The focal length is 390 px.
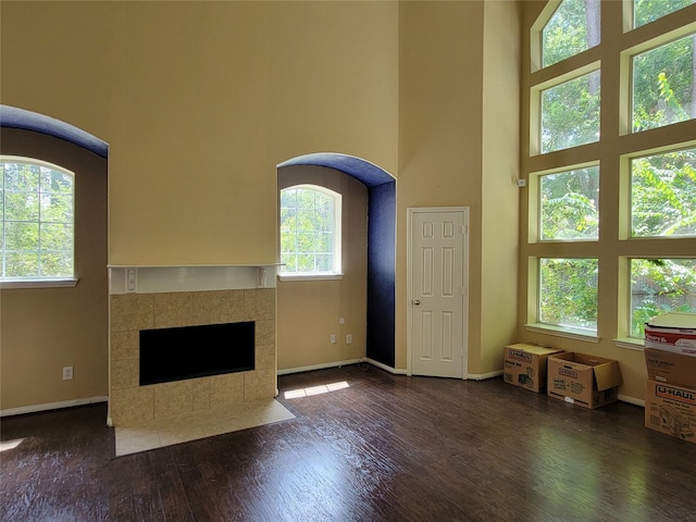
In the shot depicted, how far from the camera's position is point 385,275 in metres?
5.20

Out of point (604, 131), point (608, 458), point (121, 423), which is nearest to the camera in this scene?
point (608, 458)

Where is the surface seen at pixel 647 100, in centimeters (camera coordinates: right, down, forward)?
(304, -163, 398)

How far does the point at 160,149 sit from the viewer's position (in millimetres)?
3686

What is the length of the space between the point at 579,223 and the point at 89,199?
5308 mm

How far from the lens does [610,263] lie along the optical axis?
416cm

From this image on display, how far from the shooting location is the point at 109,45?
3.47m

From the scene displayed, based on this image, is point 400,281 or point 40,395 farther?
point 400,281

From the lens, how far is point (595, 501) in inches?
94.8

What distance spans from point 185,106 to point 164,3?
925 mm

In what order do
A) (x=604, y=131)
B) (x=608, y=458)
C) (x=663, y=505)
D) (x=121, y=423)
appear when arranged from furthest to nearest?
1. (x=604, y=131)
2. (x=121, y=423)
3. (x=608, y=458)
4. (x=663, y=505)

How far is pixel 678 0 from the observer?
12.2 feet

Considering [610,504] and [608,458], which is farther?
[608,458]

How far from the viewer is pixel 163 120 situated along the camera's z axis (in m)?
3.69

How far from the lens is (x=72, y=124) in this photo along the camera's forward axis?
3369mm

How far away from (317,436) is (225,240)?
2076mm

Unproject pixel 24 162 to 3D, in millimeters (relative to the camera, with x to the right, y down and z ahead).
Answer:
(-3115, -948, 3770)

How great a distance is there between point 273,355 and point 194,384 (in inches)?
32.7

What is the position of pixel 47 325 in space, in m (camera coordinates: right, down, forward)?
(-2.90, 0.62, 3.77)

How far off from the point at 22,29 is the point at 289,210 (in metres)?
2.94

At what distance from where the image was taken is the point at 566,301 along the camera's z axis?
15.4 ft

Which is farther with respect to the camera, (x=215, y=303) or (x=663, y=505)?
(x=215, y=303)

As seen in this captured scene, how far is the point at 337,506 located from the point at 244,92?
12.4 feet
